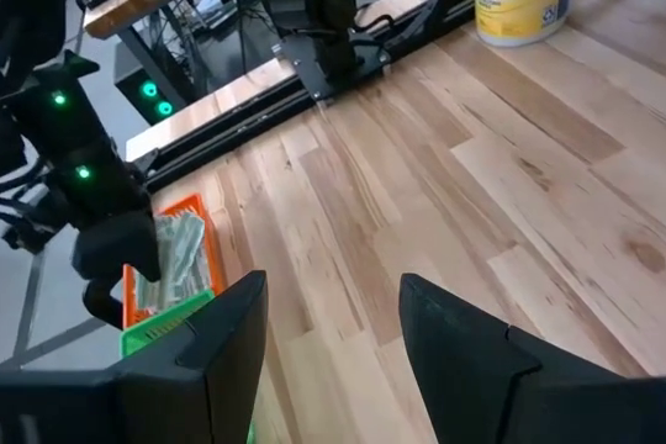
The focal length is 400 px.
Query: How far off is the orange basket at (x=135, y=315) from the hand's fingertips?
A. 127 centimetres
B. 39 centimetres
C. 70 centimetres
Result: B
